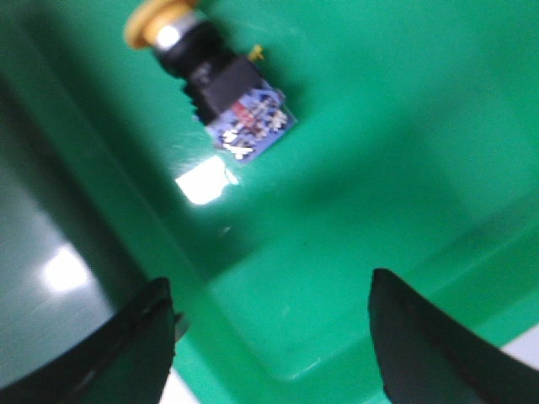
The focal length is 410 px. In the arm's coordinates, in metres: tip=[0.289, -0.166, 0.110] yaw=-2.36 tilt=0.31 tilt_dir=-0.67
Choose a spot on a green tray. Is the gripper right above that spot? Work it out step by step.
Green tray: pixel (405, 172)
Going straight down, the gripper lands at: (282, 243)
Error right in the picture ≈ 0.064 m
Error up in the picture ≈ 0.036 m
Picture right, in the arm's axes = (cos(yaw), sin(yaw)) = (cos(-2.36), sin(-2.36)) = (-0.710, -0.704)
Picture up, in the arm's axes = (-sin(yaw), cos(yaw)) = (0.704, -0.710)
Move = error right × picture right + error up × picture up = 0.064 × (-0.710, -0.704) + 0.036 × (0.704, -0.710) = (-0.020, -0.071) m
Target = tip + move = (0.289, -0.166) + (-0.020, -0.071) = (0.269, -0.237) m
Length of the move = √((-0.020)² + (-0.071)²) = 0.074 m
Lined up (within 0.02 m)? 0.074 ≥ 0.02, so no
